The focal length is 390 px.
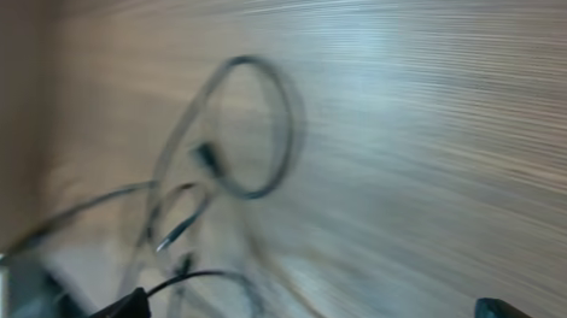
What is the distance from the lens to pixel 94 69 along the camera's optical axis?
684 millimetres

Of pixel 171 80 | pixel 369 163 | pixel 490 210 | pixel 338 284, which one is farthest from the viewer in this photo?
pixel 171 80

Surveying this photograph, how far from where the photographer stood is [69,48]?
30.10 inches

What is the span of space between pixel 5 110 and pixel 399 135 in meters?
0.839

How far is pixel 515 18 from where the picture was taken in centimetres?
22.6

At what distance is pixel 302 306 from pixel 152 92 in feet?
1.148

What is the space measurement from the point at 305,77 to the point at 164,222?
11.71 inches

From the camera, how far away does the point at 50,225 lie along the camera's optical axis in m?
0.881

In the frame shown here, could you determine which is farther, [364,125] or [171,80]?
[171,80]

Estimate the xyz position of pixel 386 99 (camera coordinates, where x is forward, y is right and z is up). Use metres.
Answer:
(0.290, 0.078, 0.045)

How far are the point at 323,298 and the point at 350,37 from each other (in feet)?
0.725

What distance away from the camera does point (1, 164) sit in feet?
2.771

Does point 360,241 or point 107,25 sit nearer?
point 360,241

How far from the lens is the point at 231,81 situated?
0.423 metres

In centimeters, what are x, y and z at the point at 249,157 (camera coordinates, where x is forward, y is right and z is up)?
(40.4, -3.4, 0.1)

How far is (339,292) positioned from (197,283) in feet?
0.717

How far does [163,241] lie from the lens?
53.4 centimetres

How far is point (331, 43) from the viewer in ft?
1.075

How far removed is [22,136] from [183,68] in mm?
561

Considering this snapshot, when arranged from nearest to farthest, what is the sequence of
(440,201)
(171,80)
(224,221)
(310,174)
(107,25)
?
1. (440,201)
2. (310,174)
3. (224,221)
4. (171,80)
5. (107,25)

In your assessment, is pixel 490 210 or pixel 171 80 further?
pixel 171 80

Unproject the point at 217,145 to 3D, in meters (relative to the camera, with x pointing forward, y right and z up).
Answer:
(0.443, -0.071, 0.015)

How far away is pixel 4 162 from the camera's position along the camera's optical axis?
846 millimetres
